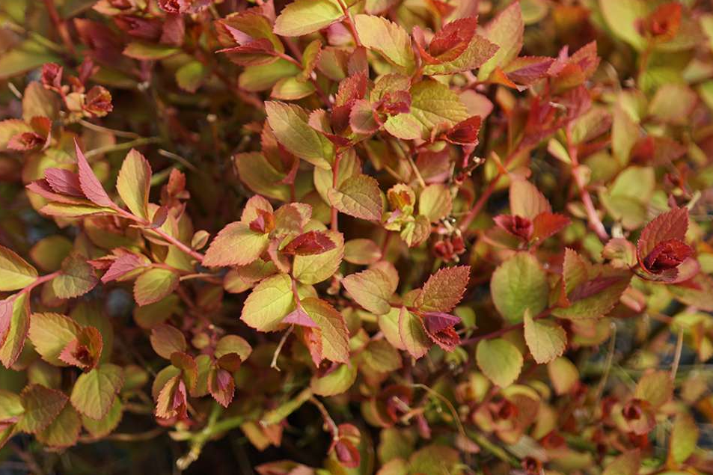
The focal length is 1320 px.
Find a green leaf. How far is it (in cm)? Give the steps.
Location: (504, 39)
Opposite edges: (485, 80), (518, 2)
Apparent size = sqrt((518 - 485)**2 + (80 - 2)**2) = 85 px
Physical size ~ 2.4 cm
Depth = focal length * physical size / apparent size = 1320 * 2.4 / 85 = 37.3 cm
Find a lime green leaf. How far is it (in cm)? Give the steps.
Location: (16, 331)
Opposite edges: (6, 366), (26, 292)
Apparent size = sqrt((26 - 6)**2 + (366 - 292)**2) = 77 px
Physical size ~ 2.1 cm
Depth = focal length * physical size / apparent size = 1320 * 2.1 / 77 = 36.0 cm
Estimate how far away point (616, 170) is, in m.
0.403
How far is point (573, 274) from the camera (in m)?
0.358
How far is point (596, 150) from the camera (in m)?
0.411
